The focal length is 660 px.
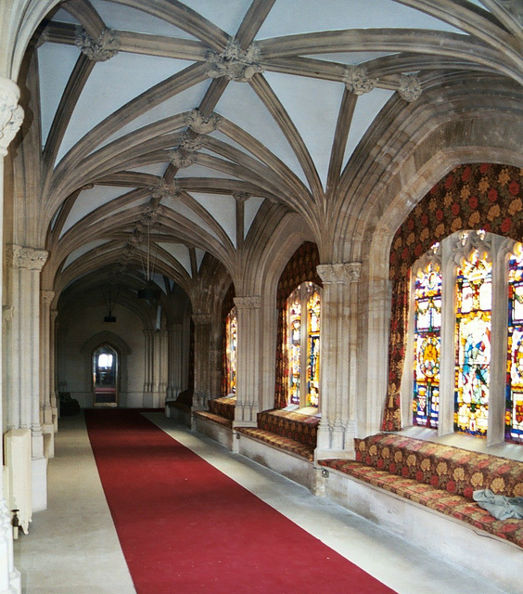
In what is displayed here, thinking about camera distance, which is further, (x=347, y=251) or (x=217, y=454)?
(x=217, y=454)

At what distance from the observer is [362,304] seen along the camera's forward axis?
9.06m

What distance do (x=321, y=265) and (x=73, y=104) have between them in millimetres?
3925

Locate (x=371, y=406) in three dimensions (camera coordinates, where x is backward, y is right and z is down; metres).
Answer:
(-8.79, 1.47, 1.47)

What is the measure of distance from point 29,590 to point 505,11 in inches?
228

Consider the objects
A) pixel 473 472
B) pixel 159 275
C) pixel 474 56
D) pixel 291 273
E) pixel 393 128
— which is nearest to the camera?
pixel 474 56

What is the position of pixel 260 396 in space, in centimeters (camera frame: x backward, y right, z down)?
(-1320, -3, 200)

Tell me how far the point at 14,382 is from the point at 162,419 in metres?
13.2

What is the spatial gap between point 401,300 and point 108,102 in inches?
175

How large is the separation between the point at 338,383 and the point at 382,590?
13.1 feet

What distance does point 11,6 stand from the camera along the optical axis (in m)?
3.80

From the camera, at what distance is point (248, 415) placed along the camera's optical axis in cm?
1321

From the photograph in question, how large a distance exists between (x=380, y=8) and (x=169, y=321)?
18.5 metres

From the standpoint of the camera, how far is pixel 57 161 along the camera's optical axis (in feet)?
28.9

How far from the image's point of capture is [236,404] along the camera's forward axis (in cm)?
1340

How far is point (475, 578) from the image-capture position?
578 centimetres

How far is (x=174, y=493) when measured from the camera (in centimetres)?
925

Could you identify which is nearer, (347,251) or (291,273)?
(347,251)

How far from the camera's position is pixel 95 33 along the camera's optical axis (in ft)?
21.8

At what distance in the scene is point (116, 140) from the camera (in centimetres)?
909

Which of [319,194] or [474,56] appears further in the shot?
[319,194]

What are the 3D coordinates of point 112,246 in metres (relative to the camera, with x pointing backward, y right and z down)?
(-17.20, -3.89, -1.32)

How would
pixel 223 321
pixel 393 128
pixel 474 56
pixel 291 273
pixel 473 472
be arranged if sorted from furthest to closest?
pixel 223 321, pixel 291 273, pixel 393 128, pixel 473 472, pixel 474 56
